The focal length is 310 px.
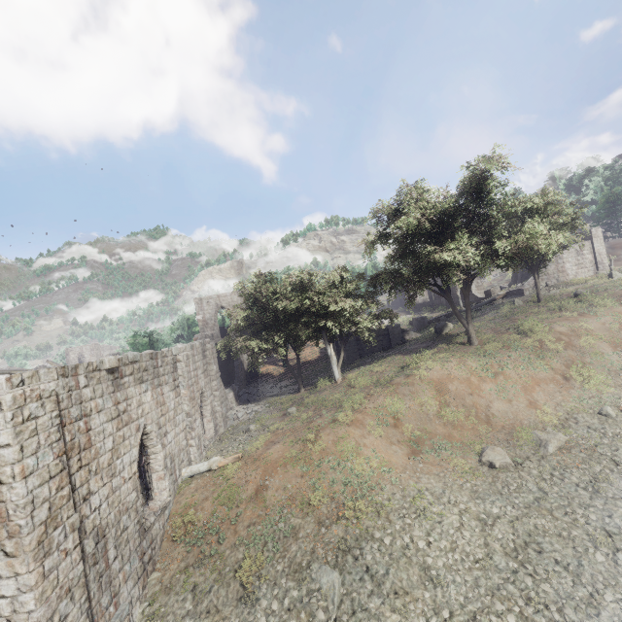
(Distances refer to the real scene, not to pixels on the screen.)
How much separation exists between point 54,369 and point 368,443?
12048 mm

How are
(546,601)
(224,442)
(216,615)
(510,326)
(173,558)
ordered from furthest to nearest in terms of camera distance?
(510,326) > (224,442) > (173,558) > (216,615) > (546,601)

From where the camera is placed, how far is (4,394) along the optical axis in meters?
6.44

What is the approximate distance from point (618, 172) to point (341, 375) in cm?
7384

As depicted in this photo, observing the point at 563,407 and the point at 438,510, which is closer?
the point at 438,510

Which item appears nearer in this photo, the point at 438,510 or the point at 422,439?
the point at 438,510

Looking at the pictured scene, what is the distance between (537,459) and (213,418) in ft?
57.7

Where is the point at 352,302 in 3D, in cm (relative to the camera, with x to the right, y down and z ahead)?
(275, -55, 2070)

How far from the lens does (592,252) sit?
3434 centimetres

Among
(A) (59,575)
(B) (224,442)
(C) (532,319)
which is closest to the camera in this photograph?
(A) (59,575)

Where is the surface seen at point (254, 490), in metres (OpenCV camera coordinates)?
(-2.31, 7.28, 12.63)

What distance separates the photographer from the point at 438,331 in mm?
26688

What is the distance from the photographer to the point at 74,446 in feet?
27.2

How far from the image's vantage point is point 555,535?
997 centimetres

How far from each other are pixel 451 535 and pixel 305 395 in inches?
530

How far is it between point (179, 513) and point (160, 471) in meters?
1.75

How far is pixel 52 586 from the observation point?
658cm

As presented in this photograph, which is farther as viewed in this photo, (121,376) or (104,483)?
(121,376)

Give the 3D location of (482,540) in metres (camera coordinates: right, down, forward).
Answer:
(5.53, 7.41, 10.03)

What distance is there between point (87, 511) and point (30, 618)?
2.31 meters

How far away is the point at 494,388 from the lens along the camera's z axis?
17109 mm

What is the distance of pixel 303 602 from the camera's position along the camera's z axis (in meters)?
8.95

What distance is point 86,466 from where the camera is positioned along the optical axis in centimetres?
858
